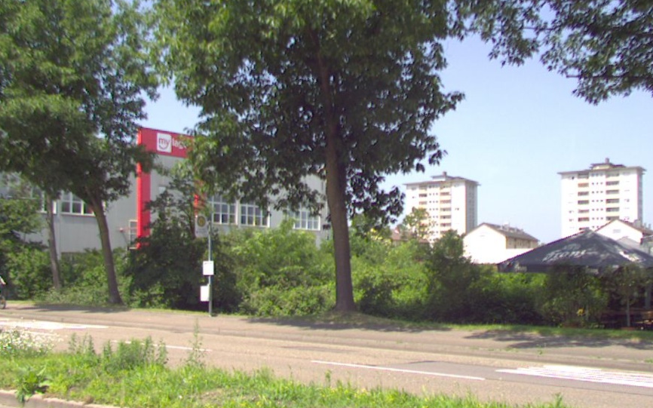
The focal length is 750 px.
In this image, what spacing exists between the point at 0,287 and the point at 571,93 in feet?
48.9

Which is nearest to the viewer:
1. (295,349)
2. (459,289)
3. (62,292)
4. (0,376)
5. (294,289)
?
(0,376)

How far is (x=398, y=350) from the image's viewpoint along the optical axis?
52.3 feet

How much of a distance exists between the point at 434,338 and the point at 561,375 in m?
5.96

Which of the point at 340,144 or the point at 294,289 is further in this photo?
the point at 294,289

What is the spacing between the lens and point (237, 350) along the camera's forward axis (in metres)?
15.4

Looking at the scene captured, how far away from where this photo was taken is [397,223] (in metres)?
25.1

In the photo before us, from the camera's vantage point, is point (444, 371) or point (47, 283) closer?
point (444, 371)

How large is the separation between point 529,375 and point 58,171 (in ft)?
71.9

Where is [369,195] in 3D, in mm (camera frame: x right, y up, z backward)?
(1409, 247, -24848)

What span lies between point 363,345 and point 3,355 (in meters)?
8.56

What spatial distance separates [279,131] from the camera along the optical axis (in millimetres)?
22385

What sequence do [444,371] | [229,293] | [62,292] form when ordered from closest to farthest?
[444,371] < [229,293] < [62,292]

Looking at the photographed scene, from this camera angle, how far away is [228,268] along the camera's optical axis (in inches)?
1348

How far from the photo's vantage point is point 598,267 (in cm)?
2135

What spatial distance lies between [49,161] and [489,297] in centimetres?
1798

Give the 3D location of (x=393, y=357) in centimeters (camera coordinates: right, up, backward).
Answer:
(130, -293, -1457)

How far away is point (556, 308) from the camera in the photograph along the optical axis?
70.3ft

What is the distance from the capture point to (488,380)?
10464 mm

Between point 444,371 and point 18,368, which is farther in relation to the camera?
point 444,371

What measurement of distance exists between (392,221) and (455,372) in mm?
13310

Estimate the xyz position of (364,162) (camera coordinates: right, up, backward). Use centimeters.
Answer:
(110, 116, -2215)

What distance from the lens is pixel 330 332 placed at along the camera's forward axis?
64.7 ft
